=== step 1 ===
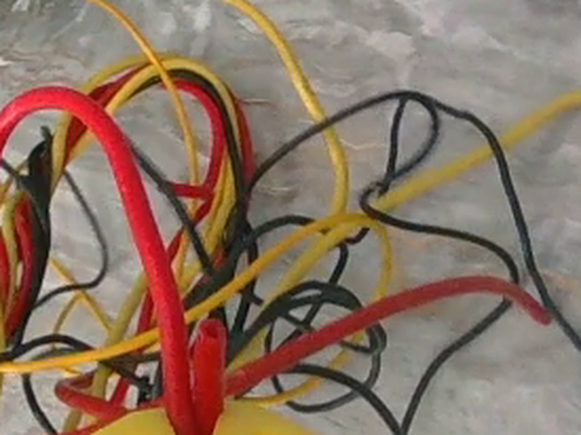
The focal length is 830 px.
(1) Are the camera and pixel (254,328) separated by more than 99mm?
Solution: yes
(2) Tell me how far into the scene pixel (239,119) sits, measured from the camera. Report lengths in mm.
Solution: approximately 221mm
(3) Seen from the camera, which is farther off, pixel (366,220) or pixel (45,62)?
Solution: pixel (45,62)
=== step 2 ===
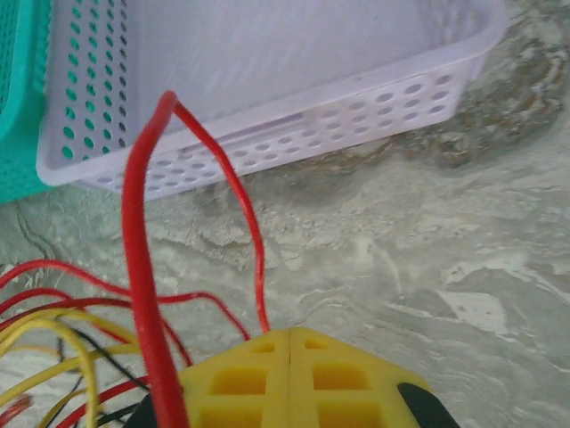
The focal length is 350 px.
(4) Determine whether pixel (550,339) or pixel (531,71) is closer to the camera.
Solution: pixel (550,339)
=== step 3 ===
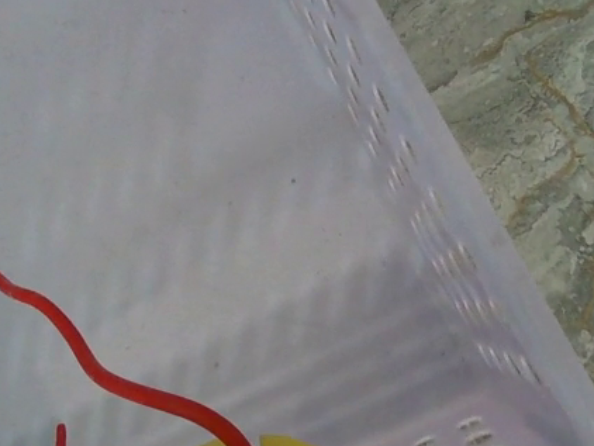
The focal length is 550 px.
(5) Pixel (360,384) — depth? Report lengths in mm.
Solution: approximately 196mm
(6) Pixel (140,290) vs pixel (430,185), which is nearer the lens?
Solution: pixel (430,185)
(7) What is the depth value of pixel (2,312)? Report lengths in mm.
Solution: approximately 219mm
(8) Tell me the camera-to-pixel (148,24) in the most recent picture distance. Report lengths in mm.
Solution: approximately 225mm
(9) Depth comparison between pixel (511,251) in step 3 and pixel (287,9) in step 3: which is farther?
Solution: pixel (287,9) in step 3
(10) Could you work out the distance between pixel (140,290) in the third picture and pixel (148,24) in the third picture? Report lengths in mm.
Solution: approximately 108mm
